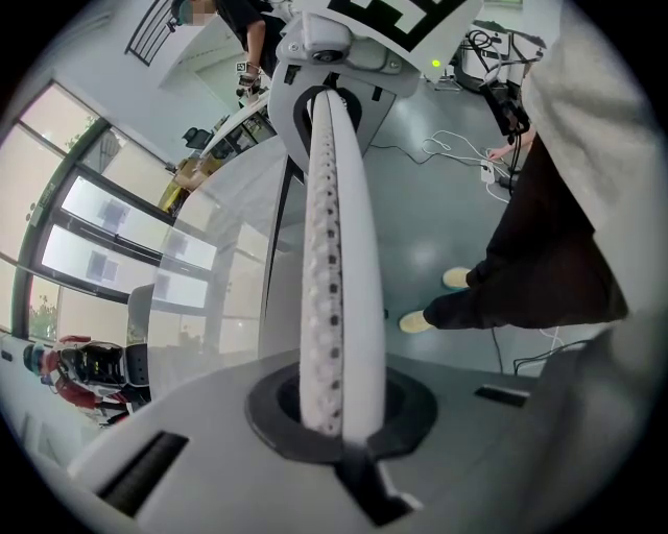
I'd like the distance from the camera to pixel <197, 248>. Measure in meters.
0.320 meters.
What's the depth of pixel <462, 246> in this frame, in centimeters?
The depth is 70.2 centimeters.
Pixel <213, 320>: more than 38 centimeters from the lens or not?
no
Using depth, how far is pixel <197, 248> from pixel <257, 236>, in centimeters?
23.1 centimeters
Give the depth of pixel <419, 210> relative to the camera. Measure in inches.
About 33.2 inches from the camera.
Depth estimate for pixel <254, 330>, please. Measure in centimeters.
The depth is 18.1 centimeters.
